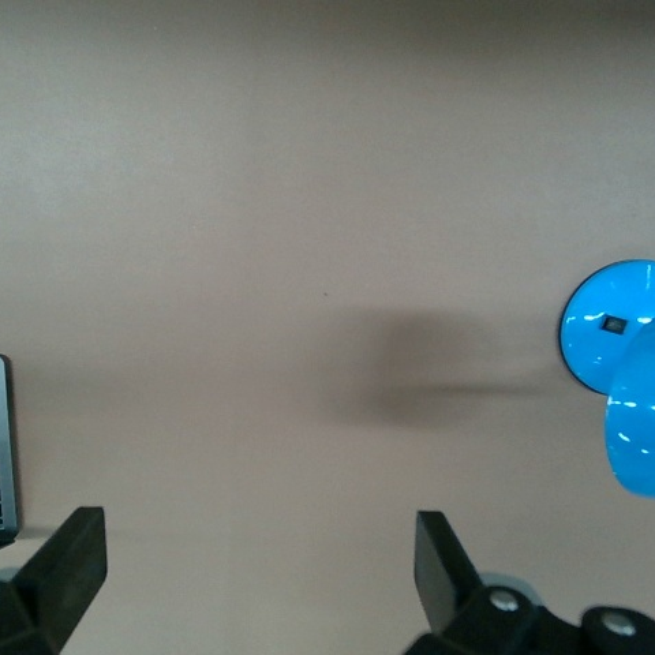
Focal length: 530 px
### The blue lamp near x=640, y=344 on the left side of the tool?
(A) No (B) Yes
(A) No

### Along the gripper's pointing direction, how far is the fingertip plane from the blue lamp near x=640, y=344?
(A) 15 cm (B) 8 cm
(A) 15 cm

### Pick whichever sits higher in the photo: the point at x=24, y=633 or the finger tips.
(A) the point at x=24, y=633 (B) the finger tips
(B) the finger tips

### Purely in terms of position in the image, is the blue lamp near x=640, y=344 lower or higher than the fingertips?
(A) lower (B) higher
(B) higher

